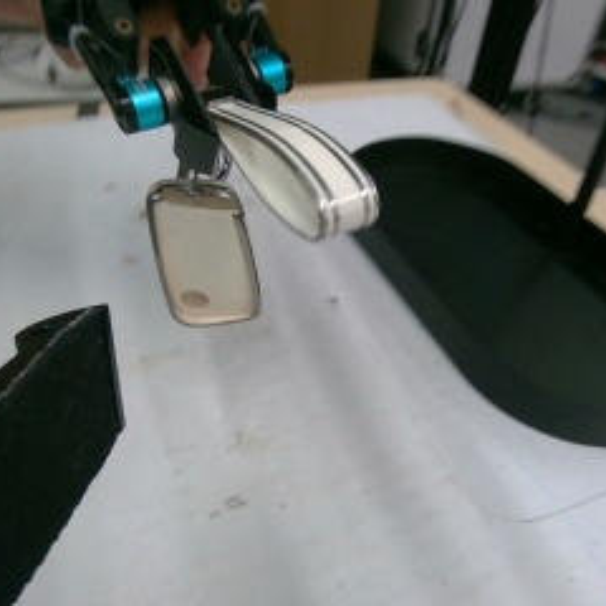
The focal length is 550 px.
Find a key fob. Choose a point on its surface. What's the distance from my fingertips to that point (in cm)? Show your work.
Where the fingertips would meet: pixel (363, 334), depth ~ 11.2 cm
Key fob: pixel (203, 253), depth ~ 22.1 cm
Forward = object depth - fingertip depth = 22.1 - 11.2 = 10.9 cm
Right of the fingertips ~ -5.6 cm
Down from the fingertips ~ -2.6 cm
Total distance = sqrt(forward**2 + right**2 + down**2) = sqrt(10.9**2 + (-5.6)**2 + (-2.6)**2) = 12.5 cm
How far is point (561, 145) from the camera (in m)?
2.23
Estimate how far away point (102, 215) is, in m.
0.40
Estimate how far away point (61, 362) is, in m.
0.07
